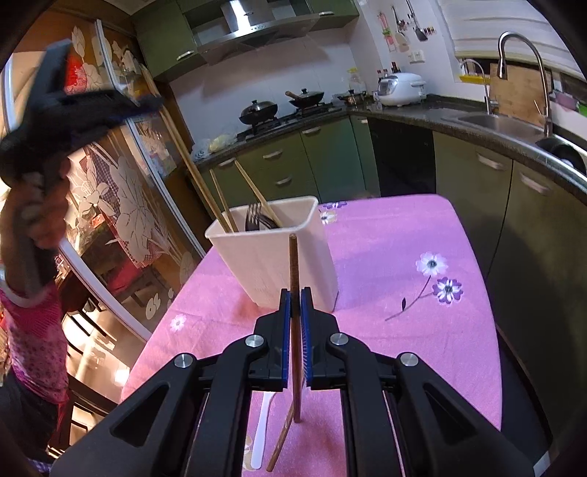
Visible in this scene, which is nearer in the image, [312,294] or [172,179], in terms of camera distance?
[312,294]

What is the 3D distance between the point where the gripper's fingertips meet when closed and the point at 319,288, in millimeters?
153

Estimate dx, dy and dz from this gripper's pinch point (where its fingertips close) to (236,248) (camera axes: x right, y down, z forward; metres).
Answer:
(-0.068, -0.029, 0.141)

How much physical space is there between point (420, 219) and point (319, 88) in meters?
1.936

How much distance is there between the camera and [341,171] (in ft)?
5.582

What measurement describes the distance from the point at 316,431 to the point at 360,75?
2.419m

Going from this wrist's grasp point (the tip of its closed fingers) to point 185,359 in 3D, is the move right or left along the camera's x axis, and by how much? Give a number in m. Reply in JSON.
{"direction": "left", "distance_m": 0.038}

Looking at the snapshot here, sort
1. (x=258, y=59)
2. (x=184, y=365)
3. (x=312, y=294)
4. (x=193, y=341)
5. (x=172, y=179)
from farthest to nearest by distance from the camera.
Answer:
(x=258, y=59)
(x=172, y=179)
(x=193, y=341)
(x=312, y=294)
(x=184, y=365)

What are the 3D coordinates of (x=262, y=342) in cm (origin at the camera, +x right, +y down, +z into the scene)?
(-1.1, 3.7, 7.8)

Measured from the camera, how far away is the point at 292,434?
189 millimetres

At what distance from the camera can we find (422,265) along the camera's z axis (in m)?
0.316

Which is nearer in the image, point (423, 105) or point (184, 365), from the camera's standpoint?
point (184, 365)

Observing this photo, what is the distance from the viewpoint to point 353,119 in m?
1.424

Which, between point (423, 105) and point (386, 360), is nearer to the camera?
point (386, 360)

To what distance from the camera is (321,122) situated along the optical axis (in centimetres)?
145.8

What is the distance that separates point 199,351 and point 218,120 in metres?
2.012

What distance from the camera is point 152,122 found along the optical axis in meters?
1.213

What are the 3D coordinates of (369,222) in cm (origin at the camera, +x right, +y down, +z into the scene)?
(16.2, -4.2, 44.6)

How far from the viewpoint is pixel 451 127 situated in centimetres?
58.7

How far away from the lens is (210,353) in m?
0.318

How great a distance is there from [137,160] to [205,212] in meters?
0.812

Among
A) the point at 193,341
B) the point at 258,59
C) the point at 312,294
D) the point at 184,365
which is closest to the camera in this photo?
the point at 184,365

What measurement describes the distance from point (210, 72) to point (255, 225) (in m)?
2.052

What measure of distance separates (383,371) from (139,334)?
0.830 m

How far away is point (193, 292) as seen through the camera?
45.6 centimetres

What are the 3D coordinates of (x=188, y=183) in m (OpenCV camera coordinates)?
(-0.779, -0.449, 1.552)

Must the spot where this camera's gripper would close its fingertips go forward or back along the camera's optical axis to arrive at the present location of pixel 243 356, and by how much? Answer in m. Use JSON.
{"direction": "back", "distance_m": 0.059}
